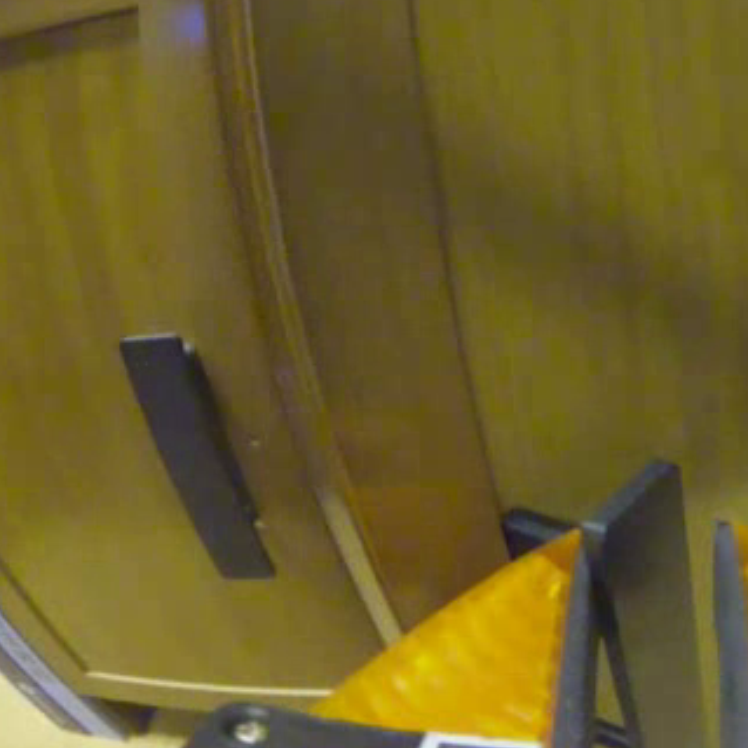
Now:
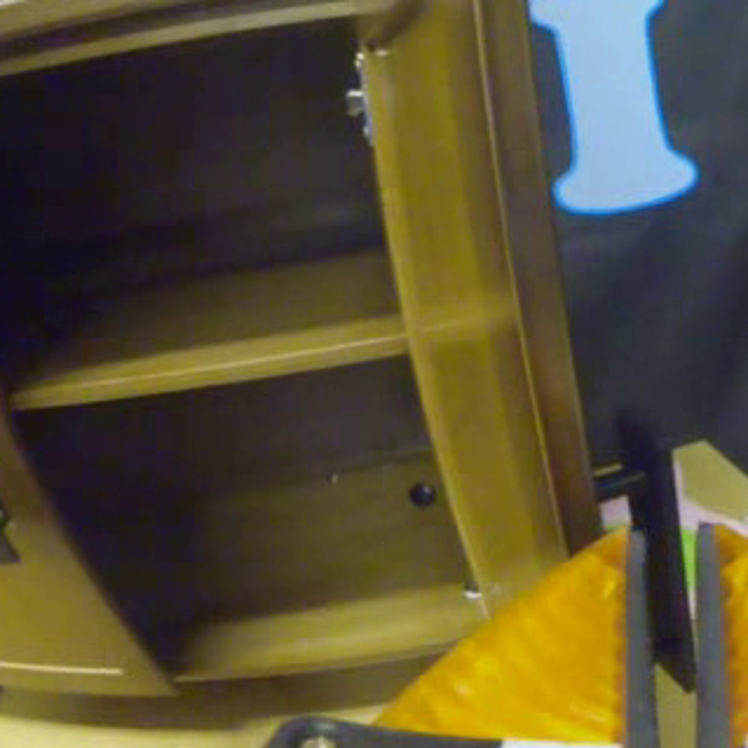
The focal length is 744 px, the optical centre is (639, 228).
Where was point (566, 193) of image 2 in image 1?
out of view
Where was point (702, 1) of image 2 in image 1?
out of view
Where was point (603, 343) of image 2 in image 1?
out of view
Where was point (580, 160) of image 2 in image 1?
out of view
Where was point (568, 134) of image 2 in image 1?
out of view
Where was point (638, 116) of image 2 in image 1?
out of view
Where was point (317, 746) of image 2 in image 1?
on the gripper
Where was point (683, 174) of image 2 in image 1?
out of view
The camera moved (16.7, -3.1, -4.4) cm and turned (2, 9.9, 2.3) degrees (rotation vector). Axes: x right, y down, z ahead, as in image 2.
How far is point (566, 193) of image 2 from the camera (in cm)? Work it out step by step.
In image 1: out of view, so can't triangulate
Depth ≈ 78.9 cm
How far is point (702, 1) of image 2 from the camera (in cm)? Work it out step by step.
In image 1: out of view, so can't triangulate
Depth ≈ 80.9 cm
